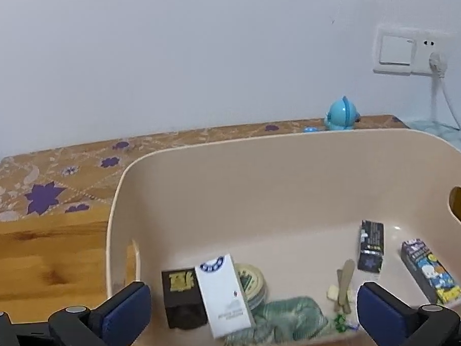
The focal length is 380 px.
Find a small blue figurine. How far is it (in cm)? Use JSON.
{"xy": [341, 114], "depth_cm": 56.9}
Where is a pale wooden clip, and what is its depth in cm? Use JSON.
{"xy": [343, 286], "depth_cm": 33.2}
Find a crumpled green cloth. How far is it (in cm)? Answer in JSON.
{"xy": [287, 322], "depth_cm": 23.9}
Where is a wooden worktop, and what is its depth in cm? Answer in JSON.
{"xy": [18, 266], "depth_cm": 35.4}
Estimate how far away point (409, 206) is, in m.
0.384
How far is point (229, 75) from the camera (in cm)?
59.8
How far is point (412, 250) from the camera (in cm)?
34.7
